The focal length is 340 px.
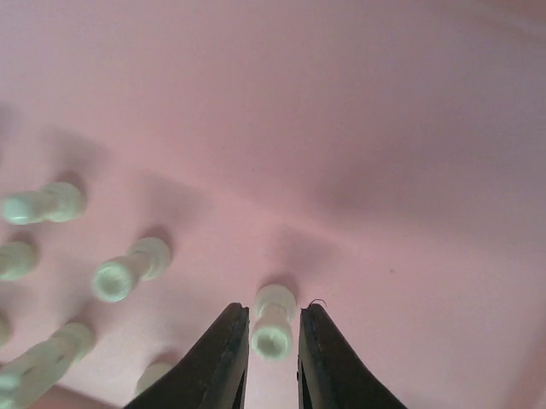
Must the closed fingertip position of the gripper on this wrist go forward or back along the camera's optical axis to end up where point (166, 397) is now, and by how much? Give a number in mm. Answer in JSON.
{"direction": "back", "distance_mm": 44}

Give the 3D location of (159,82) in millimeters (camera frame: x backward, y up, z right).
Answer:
(-128, 47, -44)

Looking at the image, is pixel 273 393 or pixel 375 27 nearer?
pixel 375 27

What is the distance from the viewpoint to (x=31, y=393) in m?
0.112

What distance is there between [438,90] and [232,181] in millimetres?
85

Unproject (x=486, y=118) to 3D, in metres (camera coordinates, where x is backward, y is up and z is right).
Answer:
(-0.123, 0.032, 0.080)

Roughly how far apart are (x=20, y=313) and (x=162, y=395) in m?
0.131

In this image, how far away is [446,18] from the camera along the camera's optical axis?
0.120m

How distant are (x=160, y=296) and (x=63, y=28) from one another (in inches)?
4.41

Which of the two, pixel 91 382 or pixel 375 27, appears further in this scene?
pixel 91 382

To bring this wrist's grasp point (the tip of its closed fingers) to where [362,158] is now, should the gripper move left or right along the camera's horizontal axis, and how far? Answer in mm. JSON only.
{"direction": "right", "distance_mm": 33}

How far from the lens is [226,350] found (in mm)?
69

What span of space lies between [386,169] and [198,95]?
0.077 meters

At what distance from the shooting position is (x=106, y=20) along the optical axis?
0.126 metres

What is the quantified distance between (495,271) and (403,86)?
0.081 metres

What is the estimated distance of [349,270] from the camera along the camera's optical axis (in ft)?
0.439

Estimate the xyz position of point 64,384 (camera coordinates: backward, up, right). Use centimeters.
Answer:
(-14.7, -8.0, -9.3)

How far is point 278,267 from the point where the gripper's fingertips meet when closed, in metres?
0.041

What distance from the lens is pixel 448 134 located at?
12.5 centimetres

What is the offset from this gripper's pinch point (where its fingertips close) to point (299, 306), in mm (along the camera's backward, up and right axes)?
(-41, -8, 9)

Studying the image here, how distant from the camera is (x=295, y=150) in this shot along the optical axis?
0.423 ft

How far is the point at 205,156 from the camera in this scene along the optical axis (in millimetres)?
131

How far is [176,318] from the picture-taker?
0.140m

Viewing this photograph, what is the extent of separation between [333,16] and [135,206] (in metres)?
0.106

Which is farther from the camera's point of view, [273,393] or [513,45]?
[273,393]
